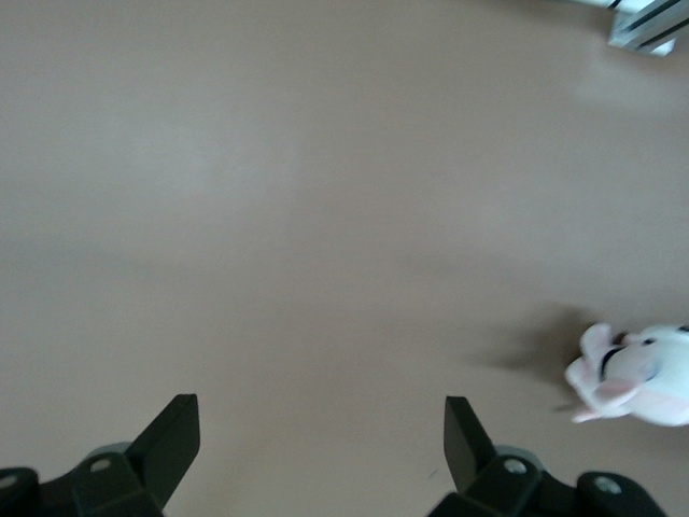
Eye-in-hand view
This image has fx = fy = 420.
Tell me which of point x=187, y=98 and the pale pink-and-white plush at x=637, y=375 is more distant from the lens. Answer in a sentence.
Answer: Point x=187, y=98 is the more distant one.
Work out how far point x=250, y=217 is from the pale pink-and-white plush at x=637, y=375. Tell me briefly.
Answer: About 50.4cm, straight-line.
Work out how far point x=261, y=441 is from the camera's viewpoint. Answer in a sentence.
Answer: It's about 61.7cm away.
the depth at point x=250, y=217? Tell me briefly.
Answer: Somewhere near 57.7cm.
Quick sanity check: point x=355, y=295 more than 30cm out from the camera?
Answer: yes
